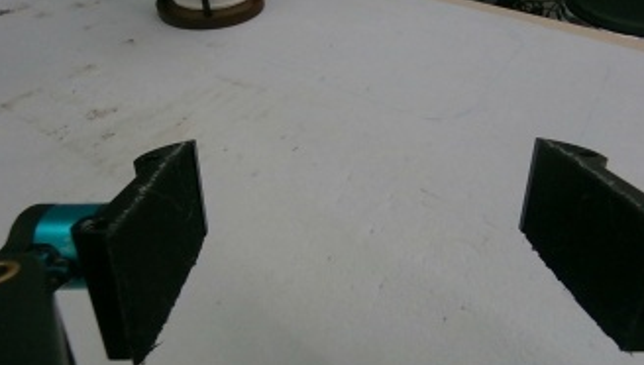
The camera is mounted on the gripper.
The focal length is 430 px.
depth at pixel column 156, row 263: 84 millimeters
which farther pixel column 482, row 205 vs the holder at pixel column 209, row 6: The holder at pixel column 209, row 6
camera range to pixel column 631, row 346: 74 millimeters
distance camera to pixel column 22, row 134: 290 millimeters
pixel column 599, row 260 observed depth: 81 millimeters
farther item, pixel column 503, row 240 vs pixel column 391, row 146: Pixel column 391, row 146
